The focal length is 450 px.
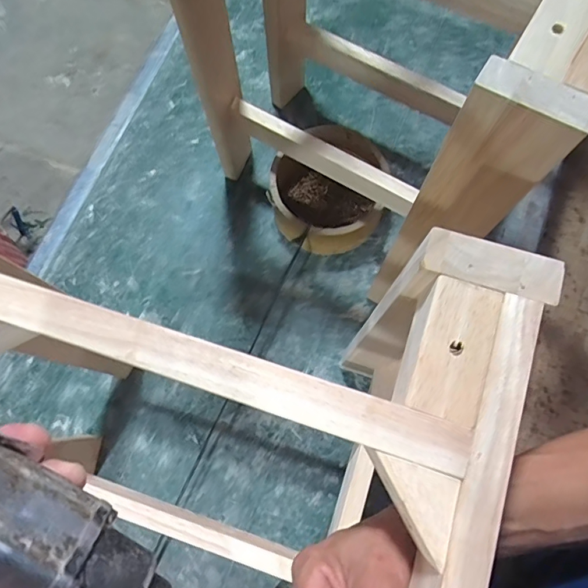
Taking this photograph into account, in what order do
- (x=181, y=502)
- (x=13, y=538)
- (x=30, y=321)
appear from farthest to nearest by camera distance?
(x=181, y=502)
(x=30, y=321)
(x=13, y=538)

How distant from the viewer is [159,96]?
93.5 centimetres

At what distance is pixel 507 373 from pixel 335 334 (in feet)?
1.88

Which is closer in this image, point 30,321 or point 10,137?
point 30,321

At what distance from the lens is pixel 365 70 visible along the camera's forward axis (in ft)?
2.50

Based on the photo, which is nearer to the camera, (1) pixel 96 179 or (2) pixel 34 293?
(2) pixel 34 293

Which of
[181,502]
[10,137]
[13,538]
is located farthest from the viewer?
[10,137]

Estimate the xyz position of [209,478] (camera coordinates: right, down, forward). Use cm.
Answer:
(-14.9, 32.5, 78.5)

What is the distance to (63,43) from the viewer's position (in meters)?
1.70

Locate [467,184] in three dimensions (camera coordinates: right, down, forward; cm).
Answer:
(15.5, -9.8, 40.0)

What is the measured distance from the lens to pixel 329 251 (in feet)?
2.81

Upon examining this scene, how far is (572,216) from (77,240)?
1.47 m

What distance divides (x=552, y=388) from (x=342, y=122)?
1016mm

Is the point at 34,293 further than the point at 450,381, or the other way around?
the point at 34,293

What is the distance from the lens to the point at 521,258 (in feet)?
0.89

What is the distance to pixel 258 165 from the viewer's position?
91.2 cm

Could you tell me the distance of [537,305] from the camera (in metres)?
0.26

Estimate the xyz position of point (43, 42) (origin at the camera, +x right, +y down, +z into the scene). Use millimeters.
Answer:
(-945, -950, 1688)

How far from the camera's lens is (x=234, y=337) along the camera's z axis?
79.3 cm

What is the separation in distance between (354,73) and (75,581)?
0.81 meters

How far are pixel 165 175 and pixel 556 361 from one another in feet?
4.04

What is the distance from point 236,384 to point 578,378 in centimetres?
142.4

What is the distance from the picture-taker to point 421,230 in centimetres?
51.1
